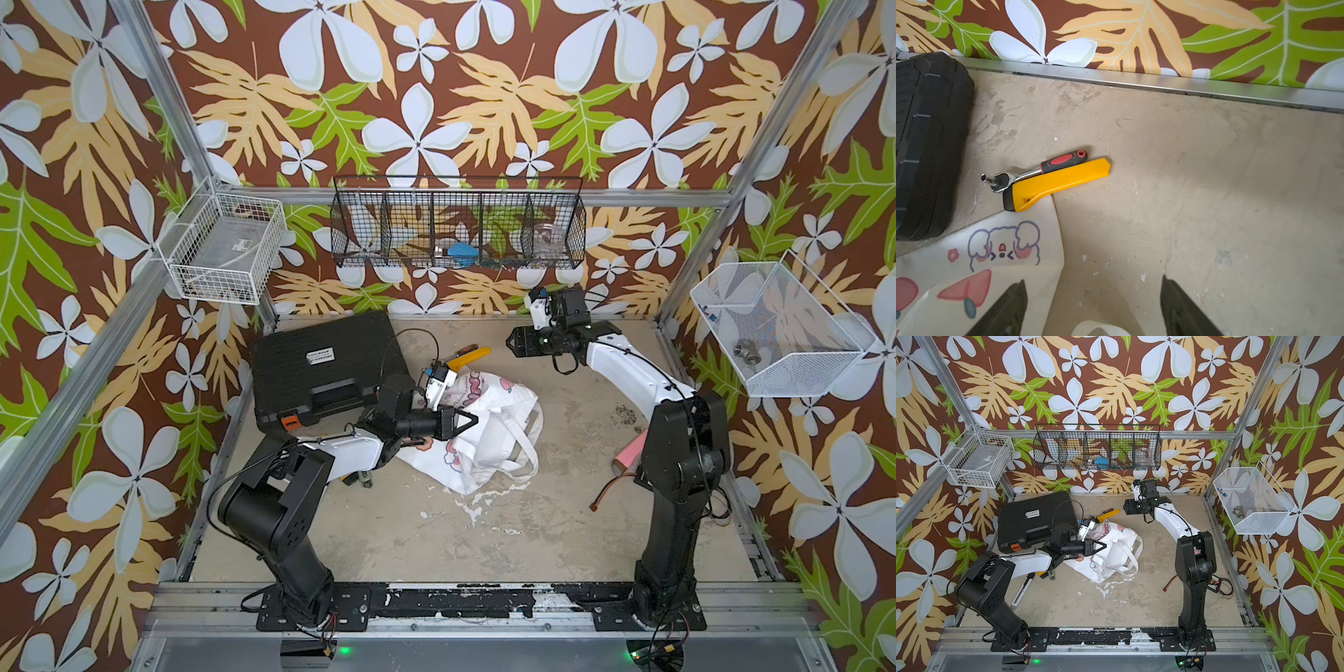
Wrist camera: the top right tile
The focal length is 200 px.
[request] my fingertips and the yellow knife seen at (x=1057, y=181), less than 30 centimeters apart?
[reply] yes
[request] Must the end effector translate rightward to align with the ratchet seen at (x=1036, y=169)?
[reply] no
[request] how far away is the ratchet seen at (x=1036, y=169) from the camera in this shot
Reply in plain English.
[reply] The ratchet seen at (x=1036, y=169) sits 28.8 centimeters from the camera.
